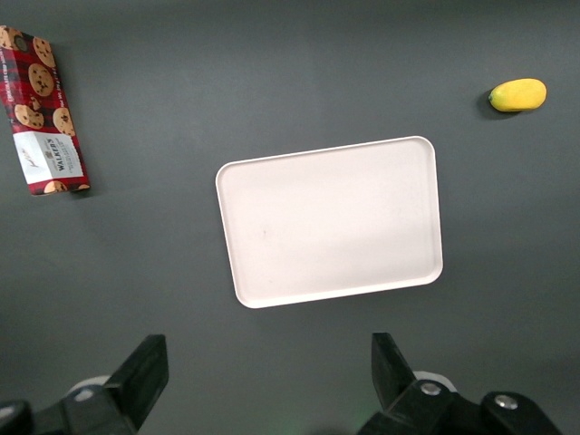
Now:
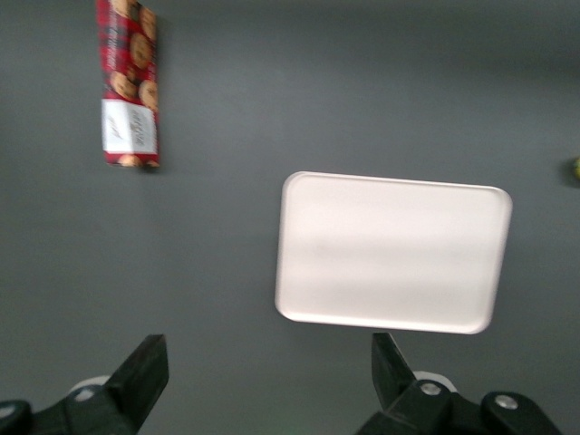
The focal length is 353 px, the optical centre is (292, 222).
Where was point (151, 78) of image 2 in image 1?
[60, 104]
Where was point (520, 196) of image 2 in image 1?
[442, 139]
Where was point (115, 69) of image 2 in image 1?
[14, 102]
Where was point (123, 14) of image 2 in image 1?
[9, 47]
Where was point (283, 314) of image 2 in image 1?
[244, 304]
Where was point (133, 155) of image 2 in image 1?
[54, 181]
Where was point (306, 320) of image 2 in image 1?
[268, 305]
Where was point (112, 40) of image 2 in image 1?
[5, 74]
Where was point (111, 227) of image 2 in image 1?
[58, 257]
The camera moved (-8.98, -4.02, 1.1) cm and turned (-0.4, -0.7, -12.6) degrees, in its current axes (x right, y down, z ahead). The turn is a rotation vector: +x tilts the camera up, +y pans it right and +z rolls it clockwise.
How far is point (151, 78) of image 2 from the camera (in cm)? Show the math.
Same point in image 1: (60, 104)
Lens distortion: small
With the camera's turn undone = (60, 104) rotated by (0.4, 0.7, 12.6) degrees = (97, 55)
Shift in x = 97 − 151 = -54 px
Pixels from centre = 97 − 292 = -195 px
Depth = (focal length × move right − pixels from centre × move ahead) ÷ shift = (353 × (-8.98) − (-195) × 1.1) ÷ (-54) = (-3169.94 − (-214.5)) ÷ (-54) = -2955.44 ÷ (-54) = 54.7 cm
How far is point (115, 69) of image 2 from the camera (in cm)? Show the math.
Same point in image 1: (14, 102)
Lens distortion: small
With the camera's turn undone = (14, 102) rotated by (0.4, 0.7, 12.6) degrees = (53, 43)
Shift in x = 53 − 115 = -62 px
Pixels from centre = 53 − 292 = -239 px
Depth = (focal length × move right − pixels from centre × move ahead) ÷ shift = (353 × (-8.98) − (-239) × 1.1) ÷ (-62) = (-3169.94 − (-262.9)) ÷ (-62) = -2907.04 ÷ (-62) = 46.9 cm
